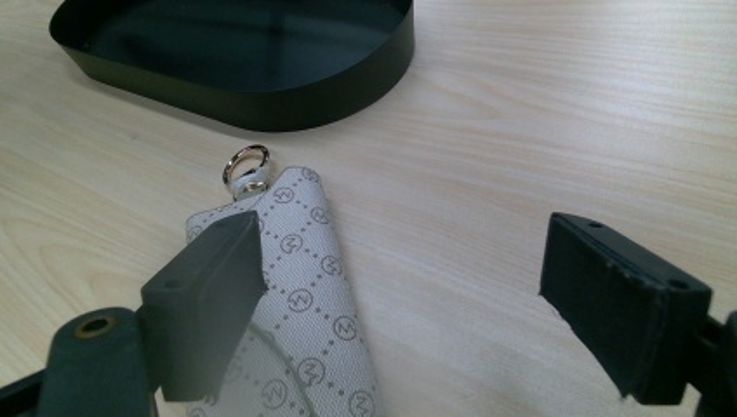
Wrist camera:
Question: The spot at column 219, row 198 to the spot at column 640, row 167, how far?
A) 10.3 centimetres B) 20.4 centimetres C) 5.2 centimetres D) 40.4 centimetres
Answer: B

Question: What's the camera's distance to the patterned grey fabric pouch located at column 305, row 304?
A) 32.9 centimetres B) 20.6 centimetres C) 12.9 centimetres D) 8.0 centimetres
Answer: C

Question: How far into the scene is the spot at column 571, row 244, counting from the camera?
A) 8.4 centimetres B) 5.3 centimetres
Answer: A

